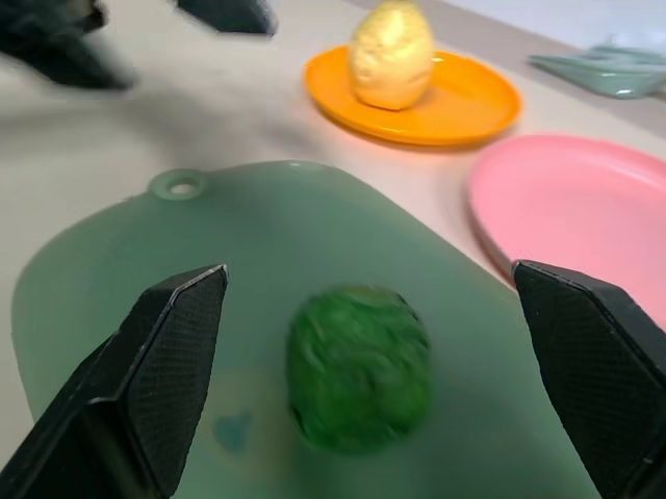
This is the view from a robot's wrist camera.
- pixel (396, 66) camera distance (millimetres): 318
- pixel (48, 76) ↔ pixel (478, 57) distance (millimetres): 498
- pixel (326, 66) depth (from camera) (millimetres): 394
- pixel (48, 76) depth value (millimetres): 123
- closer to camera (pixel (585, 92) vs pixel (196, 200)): pixel (196, 200)
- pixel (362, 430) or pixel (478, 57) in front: pixel (362, 430)
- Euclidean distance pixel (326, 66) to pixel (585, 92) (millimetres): 293
